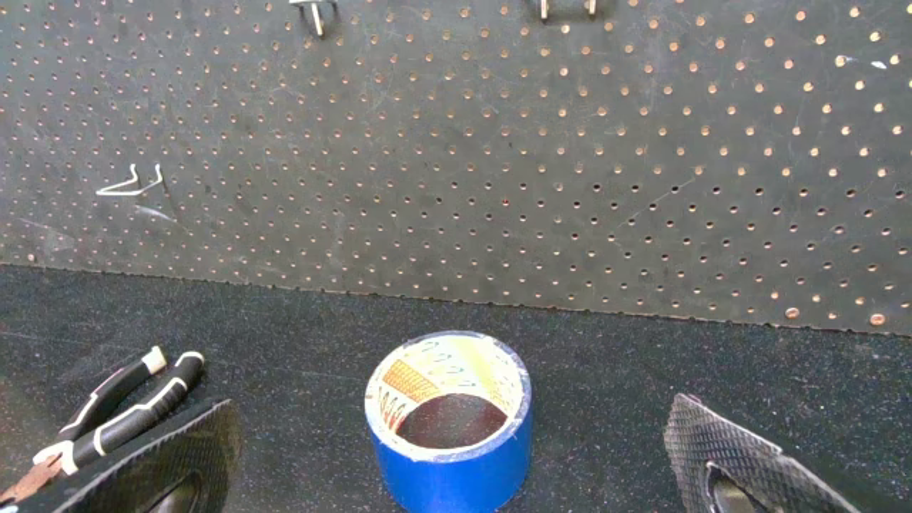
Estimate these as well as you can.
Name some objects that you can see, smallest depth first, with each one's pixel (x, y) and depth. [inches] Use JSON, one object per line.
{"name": "blue tape roll", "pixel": [480, 478], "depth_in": 8.5}
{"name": "black handled pliers", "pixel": [89, 436], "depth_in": 11.7}
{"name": "black pegboard", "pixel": [740, 161], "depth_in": 11.7}

